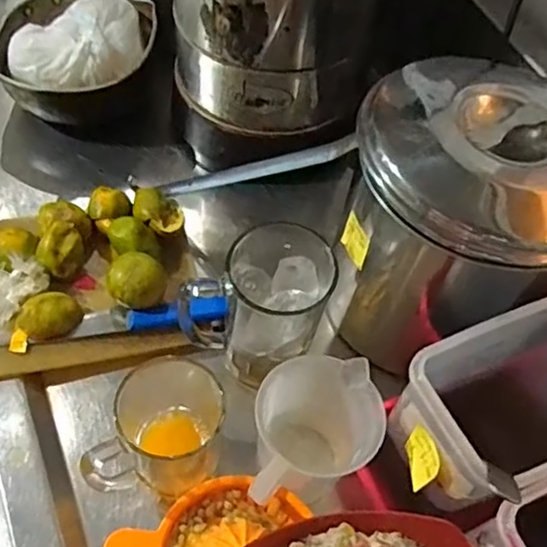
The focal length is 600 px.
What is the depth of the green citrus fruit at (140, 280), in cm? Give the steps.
Edge pixels: (105, 280), (167, 280)
Actual size ≈ 6.1 cm
Size in the image = 167 − 105 = 62 px
Distance = focal length × actual size / size in the image = 600 × 6.1 / 62 = 59.0 cm
